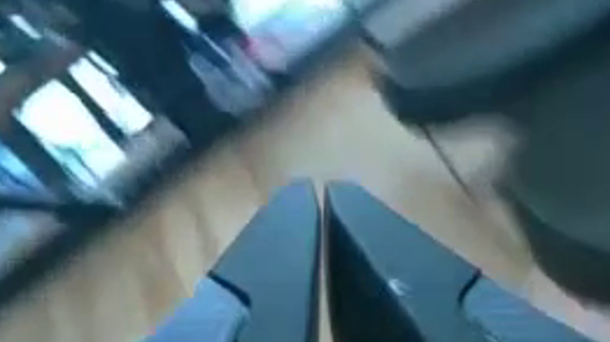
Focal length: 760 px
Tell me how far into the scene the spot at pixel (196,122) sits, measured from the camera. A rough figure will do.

It's 81cm away.

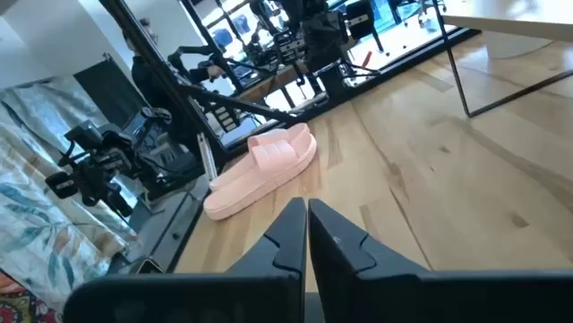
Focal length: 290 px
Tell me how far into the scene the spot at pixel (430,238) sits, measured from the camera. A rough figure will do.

It's 28cm away.

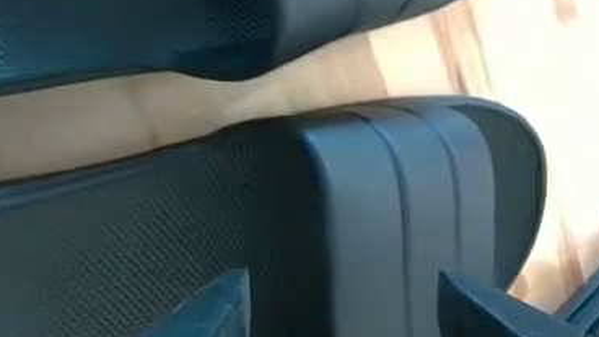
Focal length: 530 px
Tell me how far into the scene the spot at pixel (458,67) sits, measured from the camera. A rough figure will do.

It's 24cm away.

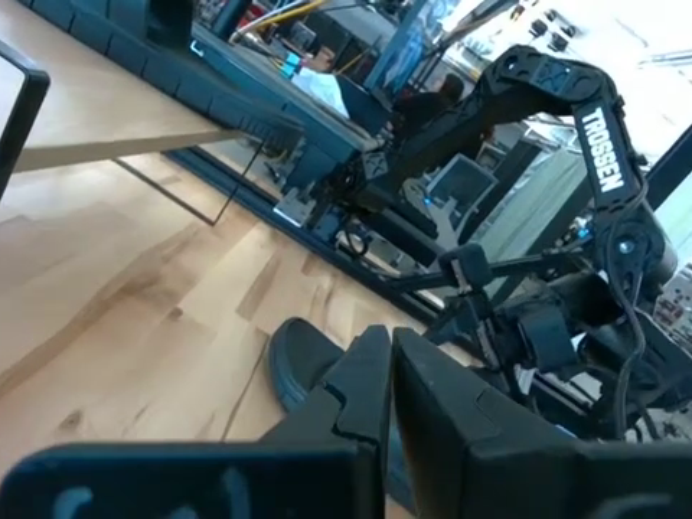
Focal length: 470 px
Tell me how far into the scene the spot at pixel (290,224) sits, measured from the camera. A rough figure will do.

It's 74cm away.

